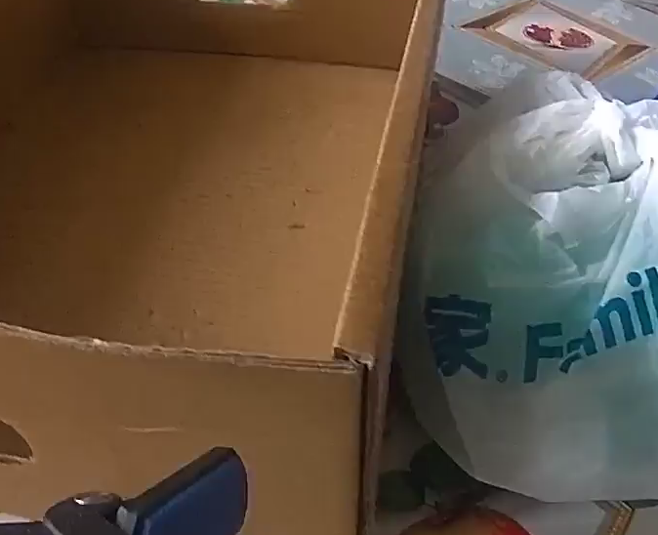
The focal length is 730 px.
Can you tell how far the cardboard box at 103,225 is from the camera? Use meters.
0.375 meters
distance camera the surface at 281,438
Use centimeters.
18.4 centimeters
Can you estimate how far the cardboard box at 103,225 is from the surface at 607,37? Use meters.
0.425 meters
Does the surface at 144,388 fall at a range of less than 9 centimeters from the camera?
Nope
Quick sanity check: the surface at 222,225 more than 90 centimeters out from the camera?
Nope
